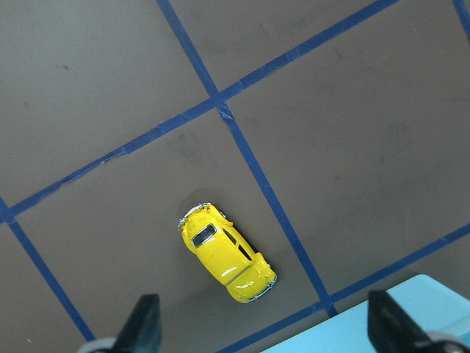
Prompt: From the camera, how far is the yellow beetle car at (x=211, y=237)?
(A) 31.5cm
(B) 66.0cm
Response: (A) 31.5cm

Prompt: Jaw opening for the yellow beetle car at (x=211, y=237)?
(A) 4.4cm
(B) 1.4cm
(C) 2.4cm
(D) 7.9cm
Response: (A) 4.4cm

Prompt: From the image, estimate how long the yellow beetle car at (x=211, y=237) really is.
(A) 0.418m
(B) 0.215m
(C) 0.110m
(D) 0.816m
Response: (C) 0.110m

